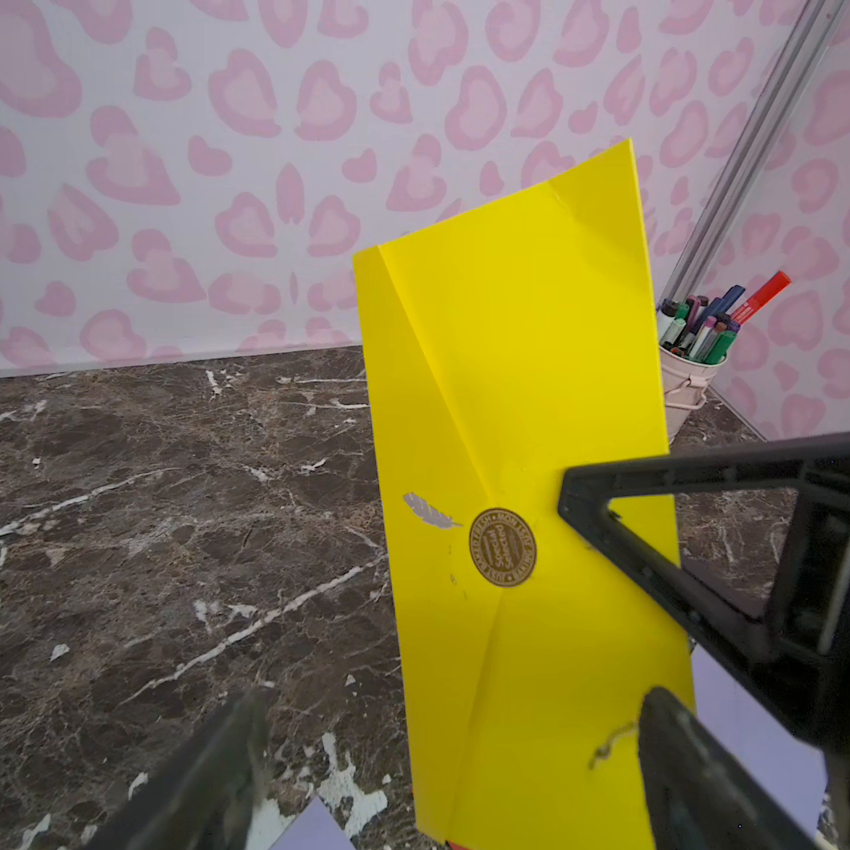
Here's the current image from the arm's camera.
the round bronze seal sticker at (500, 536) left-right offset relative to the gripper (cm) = right 1.6
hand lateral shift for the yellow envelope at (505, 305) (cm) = right 1.7
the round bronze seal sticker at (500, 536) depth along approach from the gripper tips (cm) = 6.3
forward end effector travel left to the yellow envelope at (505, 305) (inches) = 3.4
